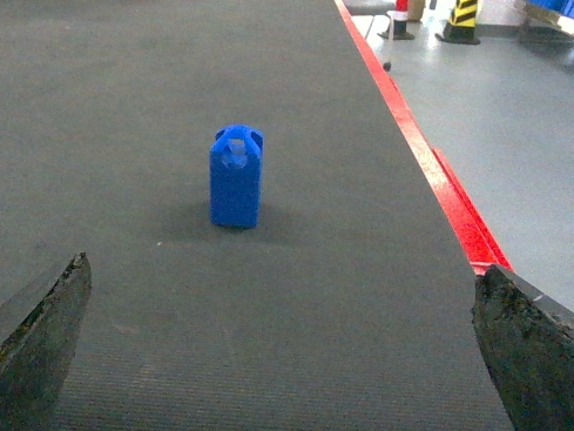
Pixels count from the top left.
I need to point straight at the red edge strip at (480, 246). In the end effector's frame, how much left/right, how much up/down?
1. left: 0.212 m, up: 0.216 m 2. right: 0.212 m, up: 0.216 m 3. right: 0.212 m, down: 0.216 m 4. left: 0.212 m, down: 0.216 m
3
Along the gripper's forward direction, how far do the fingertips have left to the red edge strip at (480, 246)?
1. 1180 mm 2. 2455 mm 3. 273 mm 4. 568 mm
3
